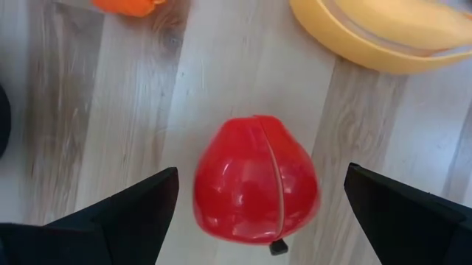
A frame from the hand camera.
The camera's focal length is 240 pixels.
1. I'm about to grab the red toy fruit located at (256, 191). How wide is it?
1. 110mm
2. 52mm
2. 52mm
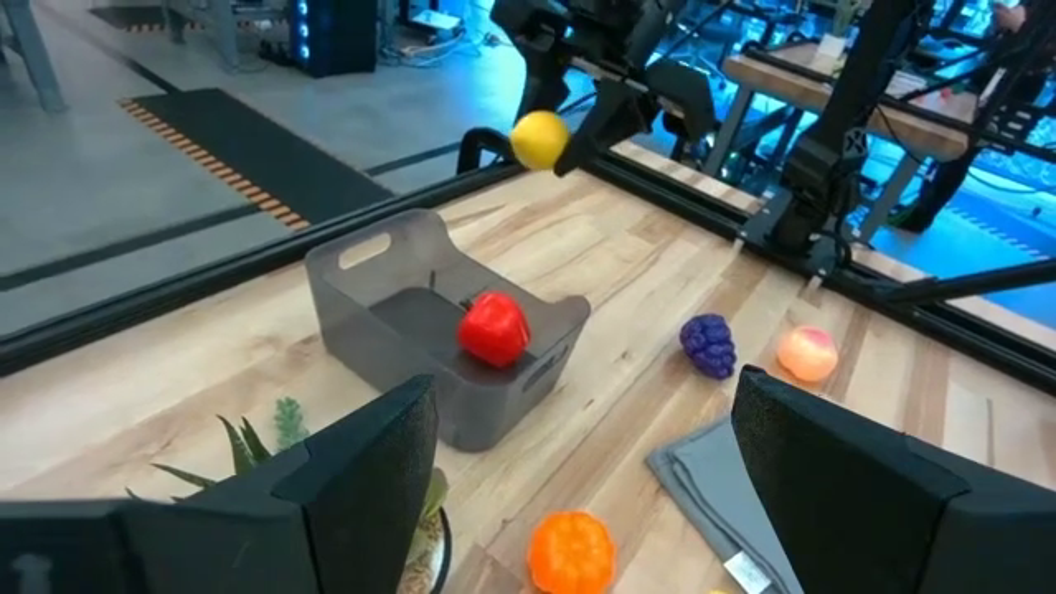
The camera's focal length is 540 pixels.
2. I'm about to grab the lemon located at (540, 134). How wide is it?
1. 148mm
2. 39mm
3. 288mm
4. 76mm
2. 39mm
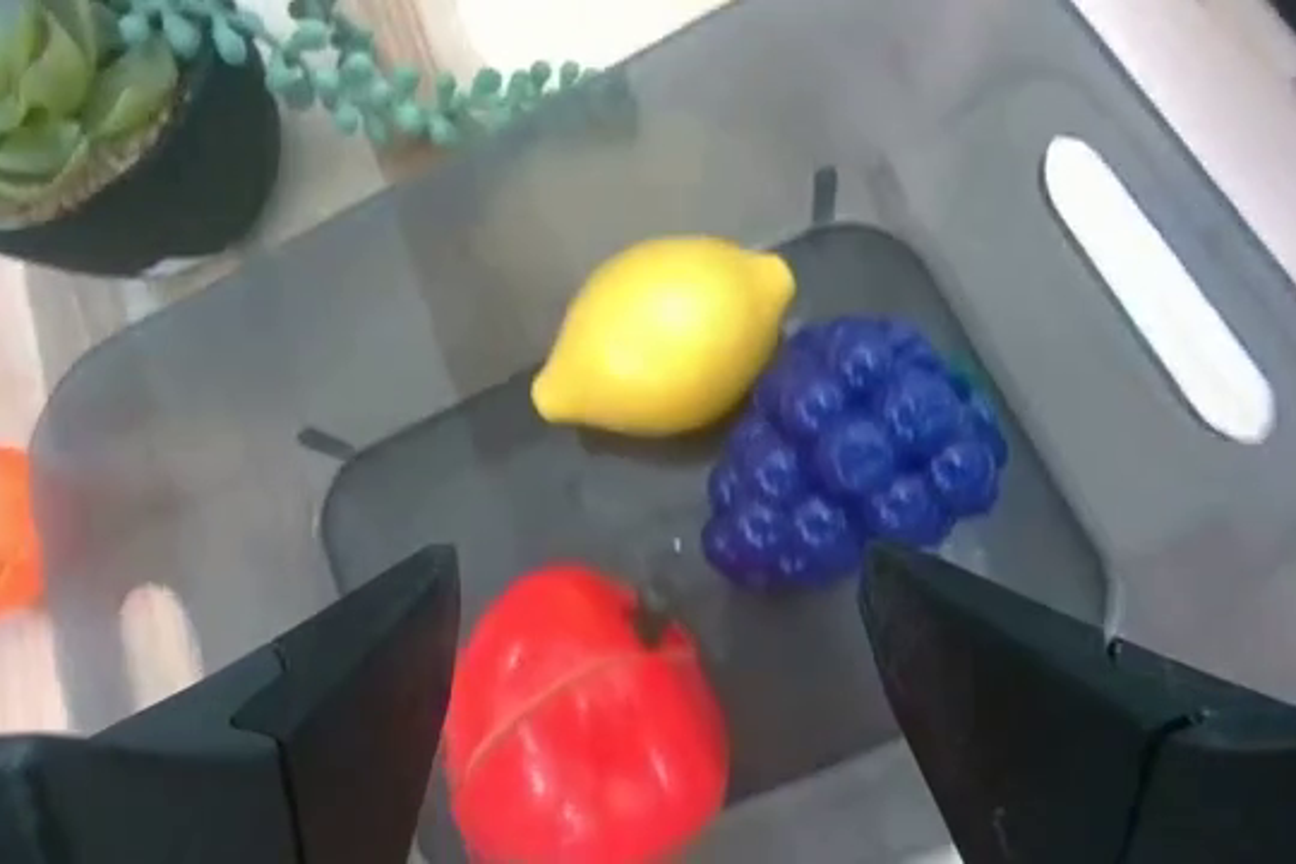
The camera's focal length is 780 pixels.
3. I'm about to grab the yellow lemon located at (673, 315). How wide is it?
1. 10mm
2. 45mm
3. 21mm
2. 45mm
